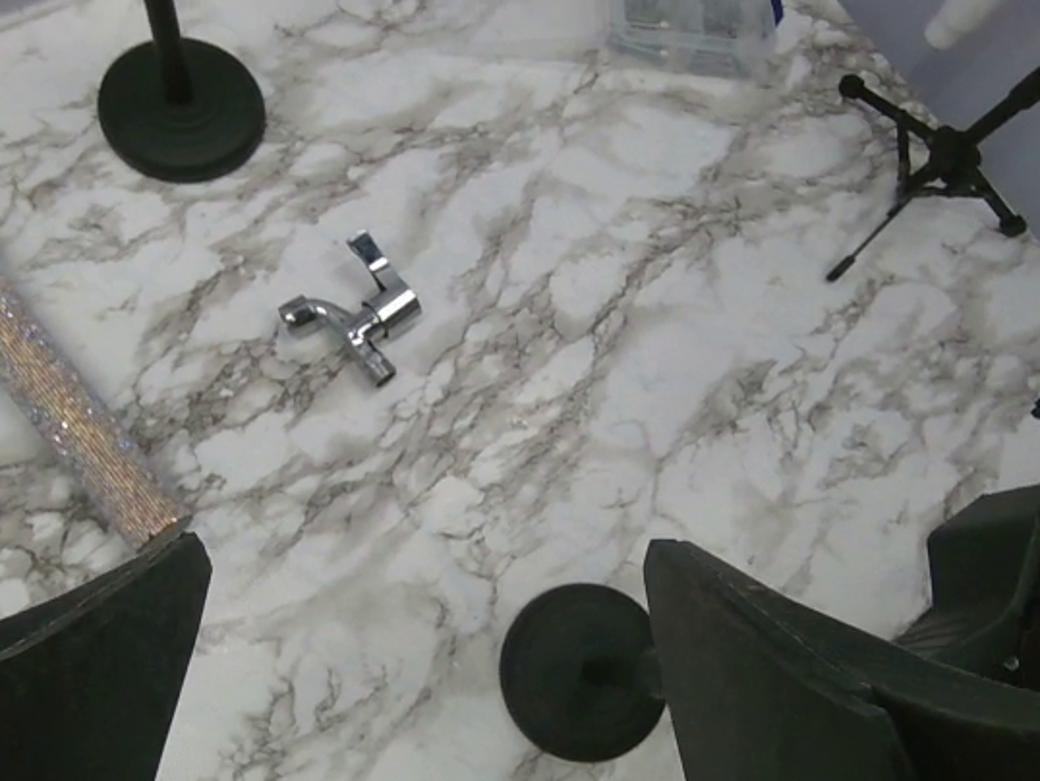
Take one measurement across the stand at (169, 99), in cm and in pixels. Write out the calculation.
Physical size ~ 10.5 cm
Opposite edges: (125, 55), (237, 167)
Size in pixels = sqrt((237 - 125)**2 + (167 - 55)**2) = 158 px
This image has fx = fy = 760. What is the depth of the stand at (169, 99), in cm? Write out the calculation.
Depth = focal length * physical size / size in pixels = 760 * 10.5 / 158 = 50.5 cm
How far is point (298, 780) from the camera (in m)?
0.436
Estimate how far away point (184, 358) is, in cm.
48.4
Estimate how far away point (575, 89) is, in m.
0.596
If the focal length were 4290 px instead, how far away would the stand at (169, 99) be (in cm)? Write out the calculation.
Depth = focal length * physical size / size in pixels = 4290 * 10.5 / 158 = 285.1 cm
